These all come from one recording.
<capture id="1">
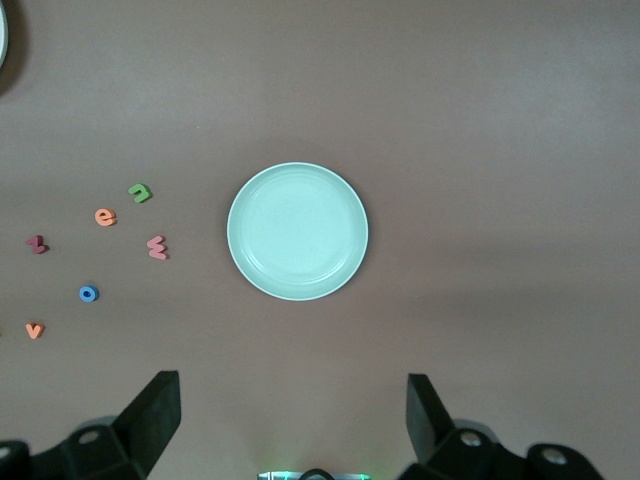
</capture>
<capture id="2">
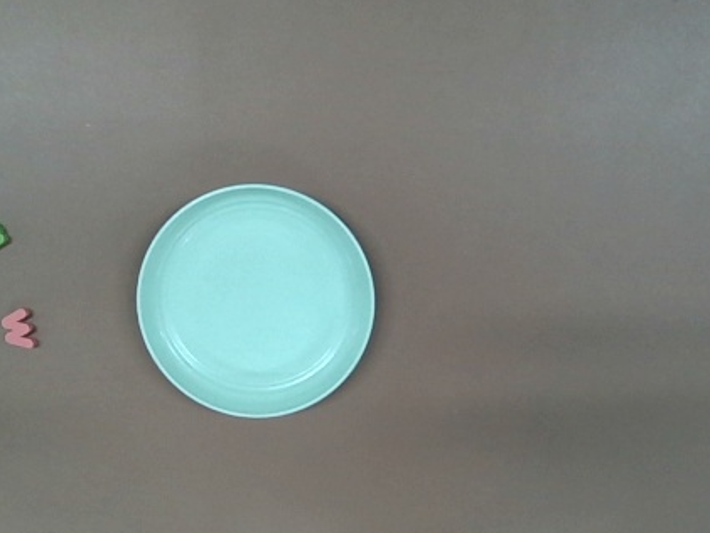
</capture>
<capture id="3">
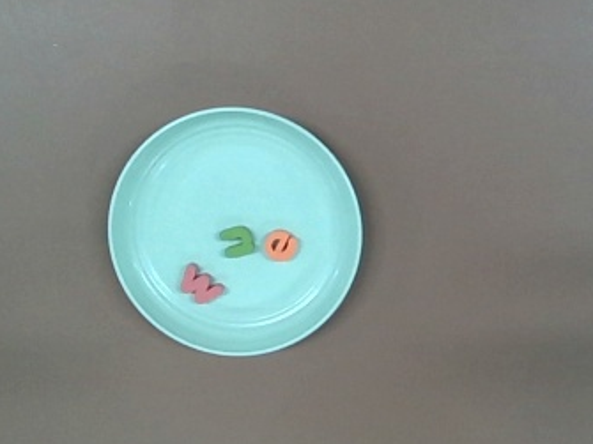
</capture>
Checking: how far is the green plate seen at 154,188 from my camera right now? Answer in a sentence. The distance from the camera to the green plate seen at 154,188 is 54.9 cm.
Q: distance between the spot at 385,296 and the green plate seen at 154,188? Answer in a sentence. Going straight from the spot at 385,296 to the green plate seen at 154,188 covers 20.6 cm.
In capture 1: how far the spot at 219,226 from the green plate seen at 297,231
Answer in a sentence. A straight line from the spot at 219,226 to the green plate seen at 297,231 would be 11.6 cm long.
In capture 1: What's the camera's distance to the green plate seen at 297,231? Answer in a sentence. Looking through the camera, the green plate seen at 297,231 is about 56.3 cm away.
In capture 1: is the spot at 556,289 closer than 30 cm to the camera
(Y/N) N
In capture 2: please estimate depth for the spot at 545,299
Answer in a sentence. Relative to the camera, the spot at 545,299 sits at a depth of 57.7 cm.
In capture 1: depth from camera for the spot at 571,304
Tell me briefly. The spot at 571,304 is at a depth of 58.0 cm.
